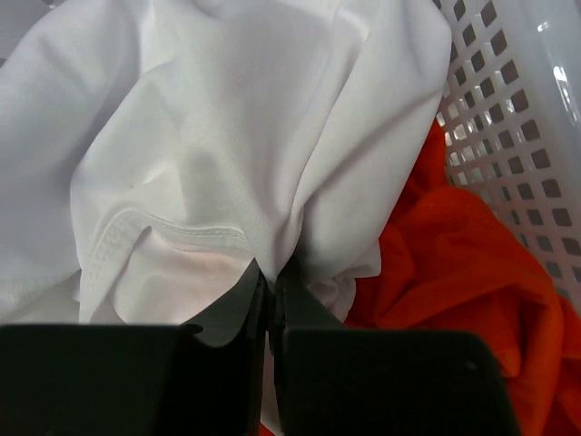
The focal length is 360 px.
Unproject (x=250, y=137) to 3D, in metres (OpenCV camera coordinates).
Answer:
(-0.014, -0.030, 0.124)

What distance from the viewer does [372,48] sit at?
0.390ft

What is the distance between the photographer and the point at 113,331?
0.034 m

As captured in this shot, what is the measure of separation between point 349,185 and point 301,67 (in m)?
0.048

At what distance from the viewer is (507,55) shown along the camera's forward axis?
4.68 inches

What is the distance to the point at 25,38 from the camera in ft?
0.465

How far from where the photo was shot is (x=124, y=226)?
15.5cm

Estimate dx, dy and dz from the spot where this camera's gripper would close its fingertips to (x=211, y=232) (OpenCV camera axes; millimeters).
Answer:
(-25, -13, -9)

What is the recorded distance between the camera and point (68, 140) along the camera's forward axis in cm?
15.7

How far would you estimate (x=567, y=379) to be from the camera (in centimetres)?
12.3

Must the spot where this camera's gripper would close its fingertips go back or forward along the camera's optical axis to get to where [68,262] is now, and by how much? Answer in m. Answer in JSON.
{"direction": "forward", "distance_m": 0.024}

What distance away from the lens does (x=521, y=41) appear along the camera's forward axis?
0.364ft

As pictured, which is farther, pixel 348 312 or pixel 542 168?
pixel 348 312

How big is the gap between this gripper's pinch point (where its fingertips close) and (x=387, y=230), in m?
0.049

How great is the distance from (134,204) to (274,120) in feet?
0.234

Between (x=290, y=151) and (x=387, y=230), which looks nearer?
(x=290, y=151)

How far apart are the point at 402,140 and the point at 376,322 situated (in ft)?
0.223

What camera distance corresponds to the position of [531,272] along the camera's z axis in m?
0.117

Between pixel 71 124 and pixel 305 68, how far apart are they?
4.15 inches

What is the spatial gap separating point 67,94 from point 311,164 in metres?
0.110

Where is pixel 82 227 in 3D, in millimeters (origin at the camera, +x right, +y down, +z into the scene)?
(-99, 2, 168)

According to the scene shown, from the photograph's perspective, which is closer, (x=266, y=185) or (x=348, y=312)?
(x=266, y=185)

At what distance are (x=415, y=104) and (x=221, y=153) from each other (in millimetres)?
70

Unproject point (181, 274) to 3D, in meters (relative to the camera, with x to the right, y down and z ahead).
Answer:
(-0.046, 0.021, 0.149)

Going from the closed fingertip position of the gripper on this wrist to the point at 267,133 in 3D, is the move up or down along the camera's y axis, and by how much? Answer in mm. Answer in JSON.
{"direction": "up", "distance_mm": 48}
